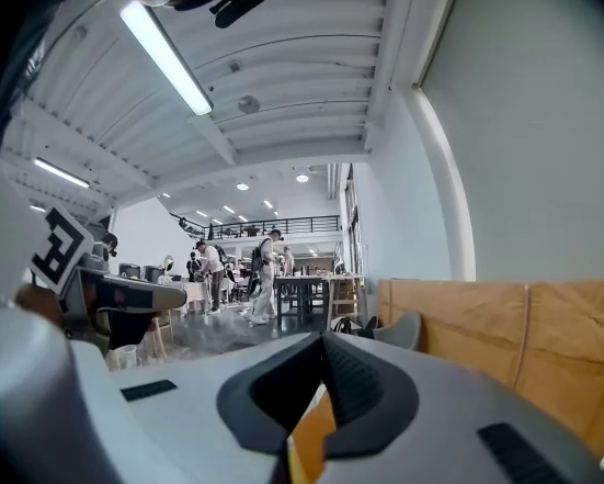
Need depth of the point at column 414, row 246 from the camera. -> 1.08 meters
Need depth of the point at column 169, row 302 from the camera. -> 0.16 meters
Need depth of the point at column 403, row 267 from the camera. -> 1.27 meters
